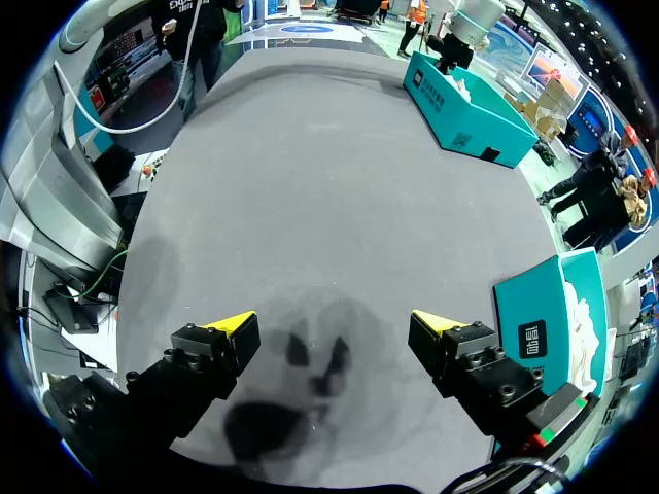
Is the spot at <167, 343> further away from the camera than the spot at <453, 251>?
No
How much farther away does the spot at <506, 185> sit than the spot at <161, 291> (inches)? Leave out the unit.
7.4
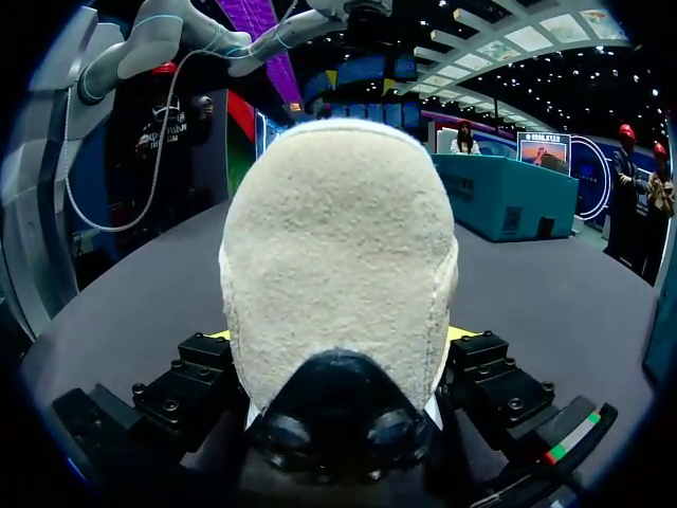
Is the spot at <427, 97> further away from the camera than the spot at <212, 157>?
Yes
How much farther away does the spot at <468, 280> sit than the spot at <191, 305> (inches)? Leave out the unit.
1.7
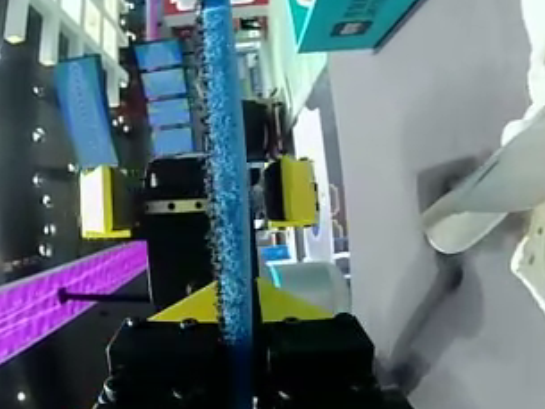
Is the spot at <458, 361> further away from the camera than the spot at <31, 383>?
No
